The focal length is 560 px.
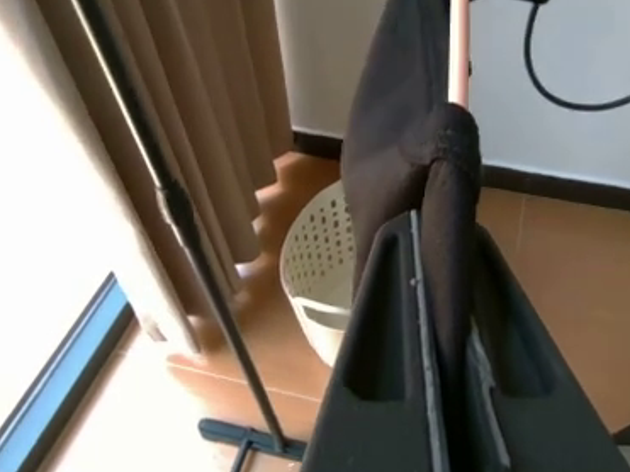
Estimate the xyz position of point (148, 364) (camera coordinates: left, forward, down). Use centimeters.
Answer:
(41.5, 145.9, 32.7)

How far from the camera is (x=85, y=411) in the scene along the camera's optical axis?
1395 mm

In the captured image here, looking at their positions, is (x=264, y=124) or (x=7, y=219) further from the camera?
(x=264, y=124)

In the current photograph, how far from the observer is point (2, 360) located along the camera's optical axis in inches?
52.94

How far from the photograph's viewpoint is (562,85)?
1.39m

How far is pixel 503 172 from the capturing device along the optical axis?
164.7 centimetres

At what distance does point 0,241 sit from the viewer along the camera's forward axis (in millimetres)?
1277

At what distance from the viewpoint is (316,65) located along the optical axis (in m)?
1.65

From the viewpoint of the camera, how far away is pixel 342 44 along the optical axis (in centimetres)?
155.8

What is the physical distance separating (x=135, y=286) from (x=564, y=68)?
1.15 m

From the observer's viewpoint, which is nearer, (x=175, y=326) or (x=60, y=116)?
(x=60, y=116)

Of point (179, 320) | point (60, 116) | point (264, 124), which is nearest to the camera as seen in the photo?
point (60, 116)

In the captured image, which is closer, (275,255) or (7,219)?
(7,219)

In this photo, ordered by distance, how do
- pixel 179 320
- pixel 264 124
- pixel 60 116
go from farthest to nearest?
pixel 264 124
pixel 179 320
pixel 60 116

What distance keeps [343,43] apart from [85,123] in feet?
2.90

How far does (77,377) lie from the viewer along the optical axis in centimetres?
142.3

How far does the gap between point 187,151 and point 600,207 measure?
48.37 inches

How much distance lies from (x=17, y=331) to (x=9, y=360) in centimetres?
6.9

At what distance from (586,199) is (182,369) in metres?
1.26

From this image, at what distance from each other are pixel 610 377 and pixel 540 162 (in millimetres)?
671

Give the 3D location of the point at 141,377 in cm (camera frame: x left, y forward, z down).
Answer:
(42.6, 143.6, 35.6)

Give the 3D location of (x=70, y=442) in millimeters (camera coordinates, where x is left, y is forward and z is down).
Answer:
(563, 1350, 482)

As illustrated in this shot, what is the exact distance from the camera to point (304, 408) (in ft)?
4.32
